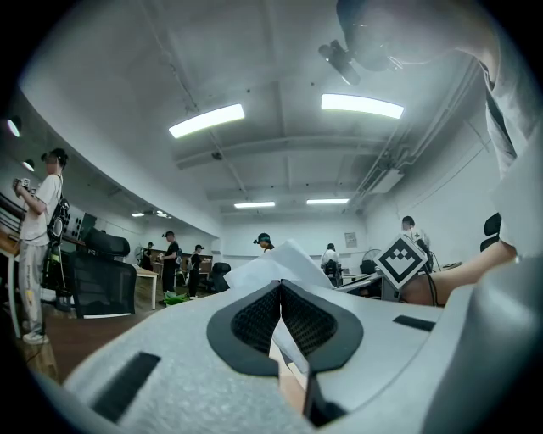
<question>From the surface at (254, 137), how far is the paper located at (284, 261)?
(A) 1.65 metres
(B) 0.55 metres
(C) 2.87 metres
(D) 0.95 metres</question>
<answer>(C) 2.87 metres</answer>
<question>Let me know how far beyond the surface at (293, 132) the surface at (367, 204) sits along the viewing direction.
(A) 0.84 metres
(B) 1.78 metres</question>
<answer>(B) 1.78 metres</answer>
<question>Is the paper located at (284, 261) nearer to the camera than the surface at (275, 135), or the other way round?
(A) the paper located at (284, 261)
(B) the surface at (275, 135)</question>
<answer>(A) the paper located at (284, 261)</answer>
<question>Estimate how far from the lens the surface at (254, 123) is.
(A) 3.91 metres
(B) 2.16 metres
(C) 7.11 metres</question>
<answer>(B) 2.16 metres</answer>
